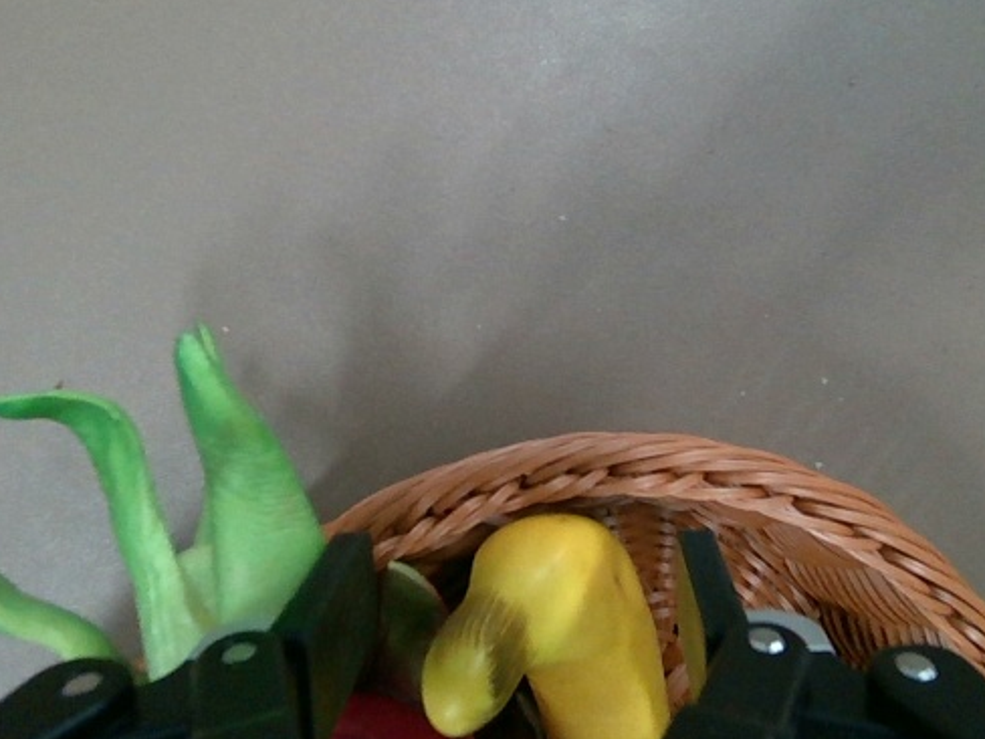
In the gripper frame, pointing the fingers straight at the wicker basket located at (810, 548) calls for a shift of 7.6 cm to the right and 2.1 cm down.
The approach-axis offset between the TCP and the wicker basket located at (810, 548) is 5.0 cm.
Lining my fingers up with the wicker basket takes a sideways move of 7.6 cm to the right.
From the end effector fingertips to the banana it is 1.7 cm.
